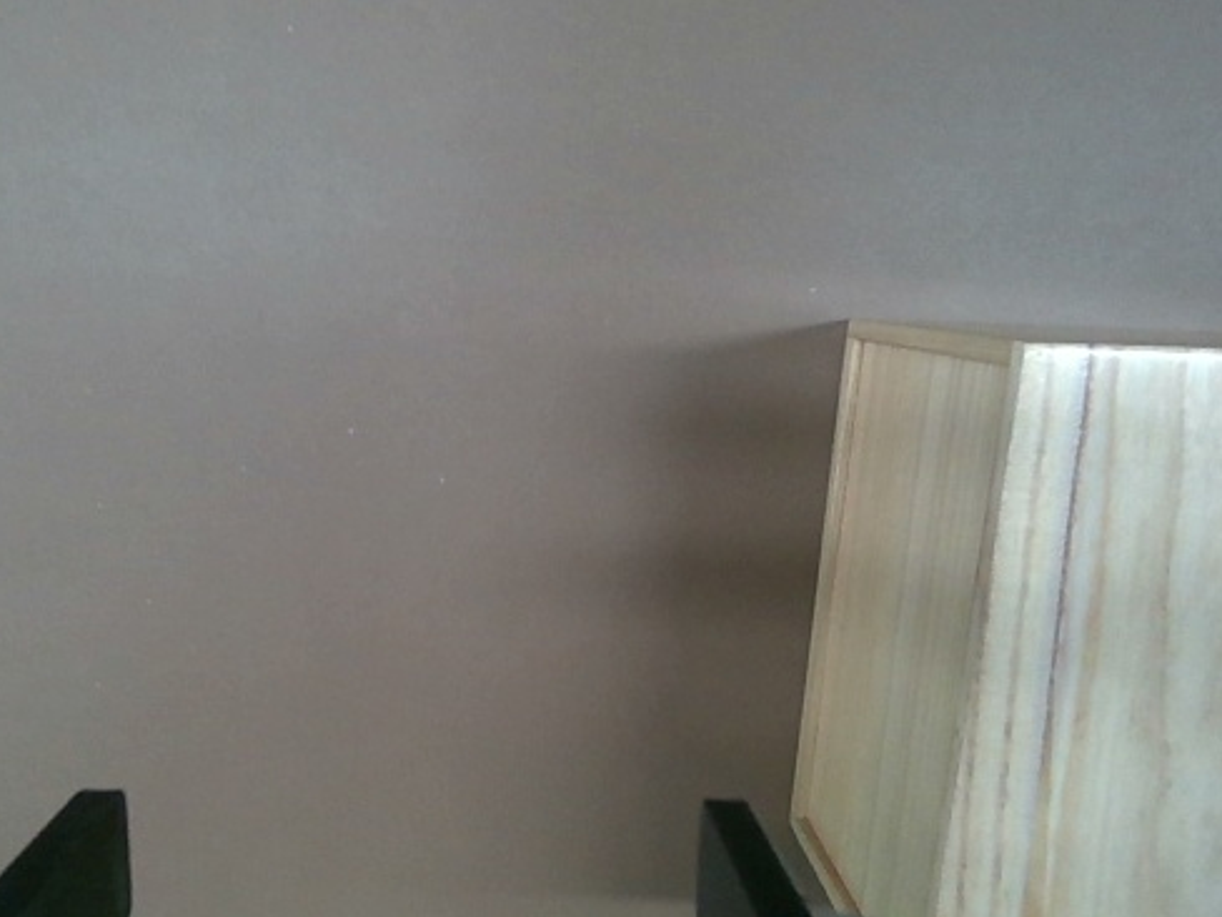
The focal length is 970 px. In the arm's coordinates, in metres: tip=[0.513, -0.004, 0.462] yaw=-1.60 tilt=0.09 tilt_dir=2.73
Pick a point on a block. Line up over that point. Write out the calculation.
Block: pixel (1032, 752)
Spot straight below the gripper: (483, 462)
Offset right in the picture ≈ 0.252 m
Offset up in the picture ≈ -0.107 m
Picture right, in the arm's axes = (cos(yaw), sin(yaw)) = (cos(-1.60), sin(-1.60)) = (-0.029, -1.000)
Picture up, in the arm's axes = (-sin(yaw), cos(yaw)) = (1.000, -0.029)
Move = offset right × picture right + offset up × picture up = 0.252 × (-0.029, -1.000) + (-0.107) × (1.000, -0.029) = (-0.114, -0.249) m
New position = tip + move = (0.513, -0.004) + (-0.114, -0.249) = (0.399, -0.253) m
Length of the move = √((-0.114)² + (-0.249)²) = 0.274 m
Lined up before moving (within 0.02 m)? 0.274 ≥ 0.02, so no
